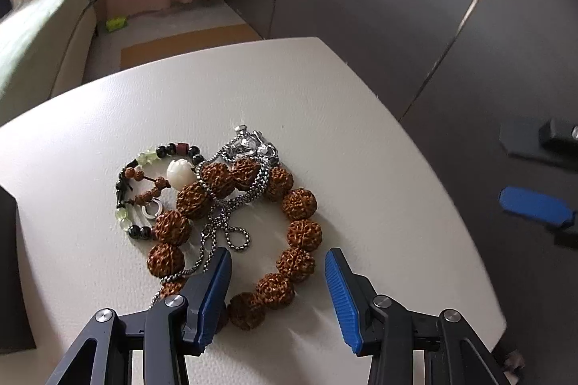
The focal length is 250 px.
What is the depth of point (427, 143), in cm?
48.9
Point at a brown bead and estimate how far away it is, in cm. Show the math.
Pixel: (305, 234)
Opposite edges: (288, 229), (322, 240)
Apparent size = sqrt((322 - 288)^2 + (240 - 229)^2) = 36 px
Physical size: about 1.8 cm
Depth = focal length * physical size / apparent size = 250 * 1.8 / 36 = 12.5 cm
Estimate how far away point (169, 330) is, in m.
0.059
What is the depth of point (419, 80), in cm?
44.6
